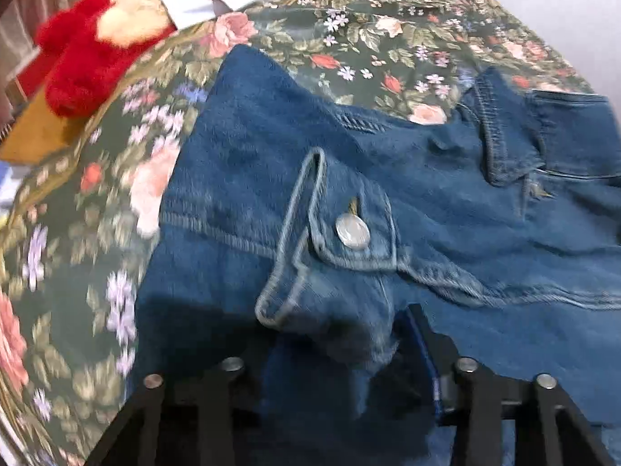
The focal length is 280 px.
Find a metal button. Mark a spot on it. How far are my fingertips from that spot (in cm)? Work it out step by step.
Where the fingertips would meet: at (348, 314), depth ≈ 13.1 cm
Metal button: at (351, 232), depth ≈ 11.0 cm
Ahead = object depth - fingertip depth = 11.0 - 13.1 = -2.1 cm
Right of the fingertips ≈ 0.1 cm
Down from the fingertips ≈ -3.8 cm
Total distance = √(ahead² + right² + down²) = √((-2.1)² + 0.1² + (-3.8)²) = 4.3 cm
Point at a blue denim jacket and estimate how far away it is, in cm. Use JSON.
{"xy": [439, 221], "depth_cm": 15.6}
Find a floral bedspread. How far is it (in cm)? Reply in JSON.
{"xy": [370, 40], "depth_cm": 21.2}
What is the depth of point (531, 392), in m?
0.061
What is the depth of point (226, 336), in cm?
8.6
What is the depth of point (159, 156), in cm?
10.7
